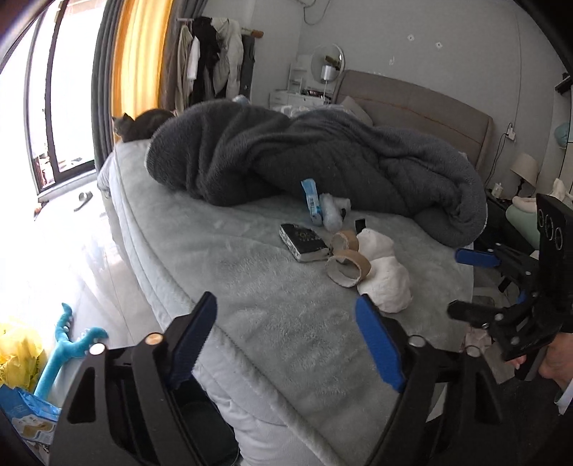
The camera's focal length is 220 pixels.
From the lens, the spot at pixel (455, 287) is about twenty-eight centimetres away.
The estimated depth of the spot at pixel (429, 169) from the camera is forty-one centimetres.
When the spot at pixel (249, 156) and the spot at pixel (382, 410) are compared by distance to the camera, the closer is the spot at pixel (382, 410).
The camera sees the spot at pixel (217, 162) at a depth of thirty-four centimetres.
